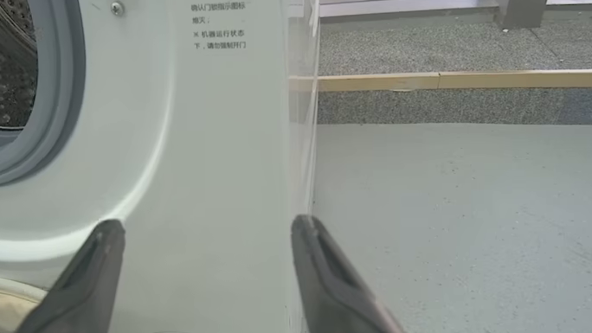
Along the camera's viewing axis, the wooden strip at (521,81) is 0.952 meters out.
From the viewpoint of this photo, point (283,134) is 0.264 meters away.
The range from the camera to point (478,72) is 0.947 meters.
Point (560,265) is farther from the camera than point (61,23) by 0.466 meters.
Of point (222,322) and point (514,283), the more distant from the viewpoint is point (514,283).
The depth at point (440,269) is 0.694 meters.
The distance from point (440,269) to the wooden strip at (521,81) is 0.476 meters.
